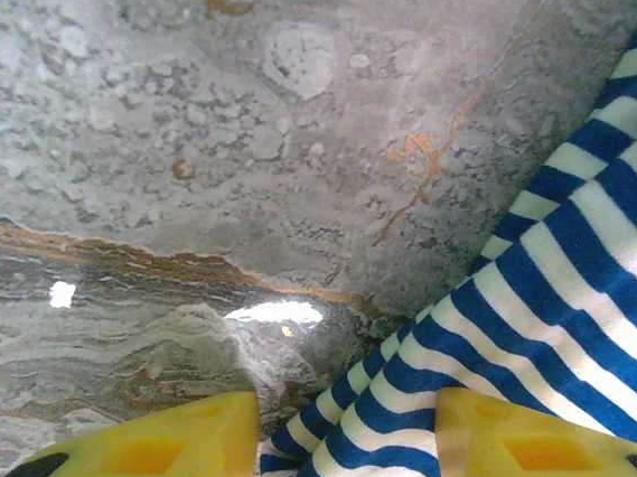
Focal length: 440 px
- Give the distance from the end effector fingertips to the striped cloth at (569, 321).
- 4.8 centimetres
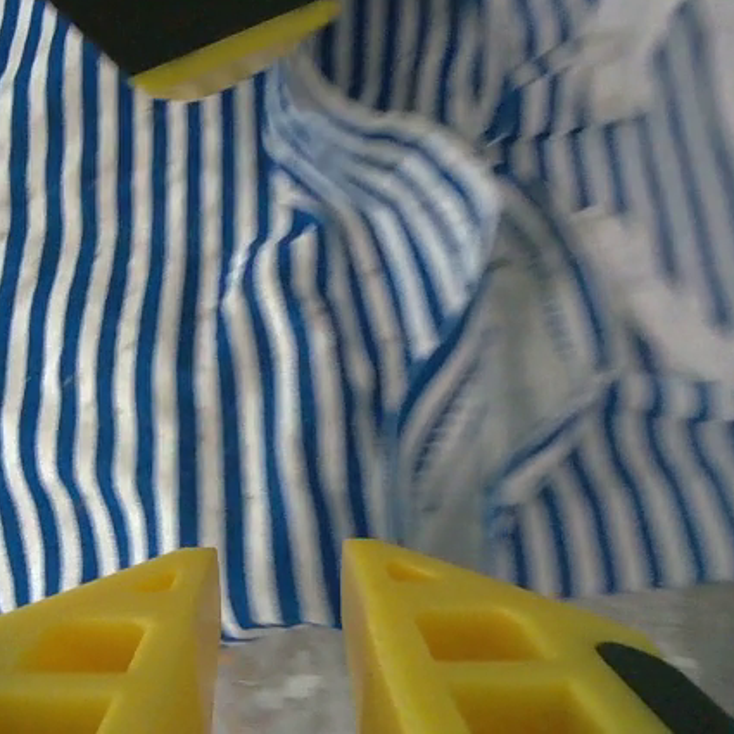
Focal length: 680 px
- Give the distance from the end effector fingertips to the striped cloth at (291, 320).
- 7.2 centimetres
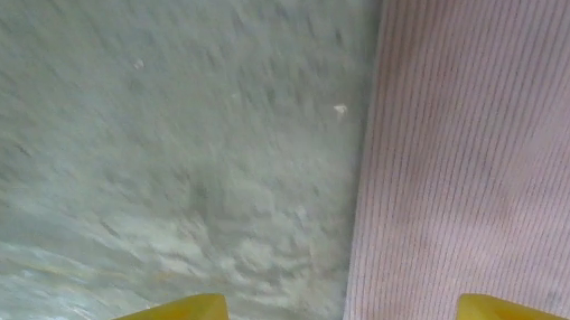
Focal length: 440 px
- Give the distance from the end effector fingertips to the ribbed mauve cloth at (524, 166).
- 5.8 centimetres
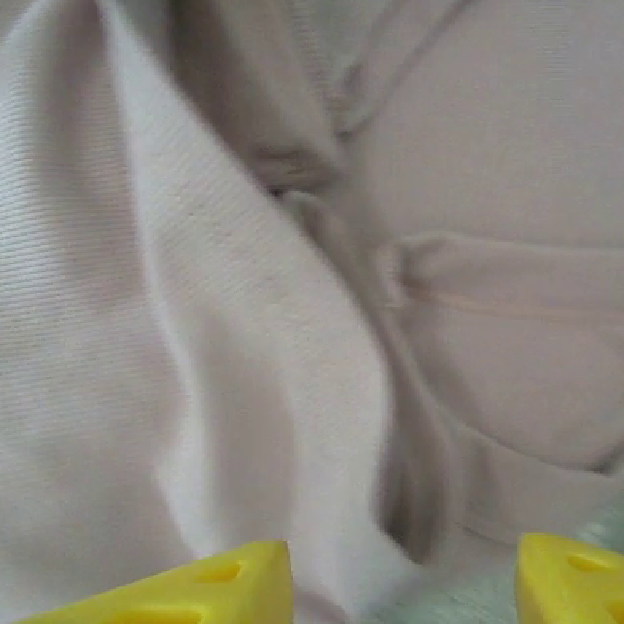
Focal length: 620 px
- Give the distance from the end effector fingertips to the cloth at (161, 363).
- 10.5 centimetres
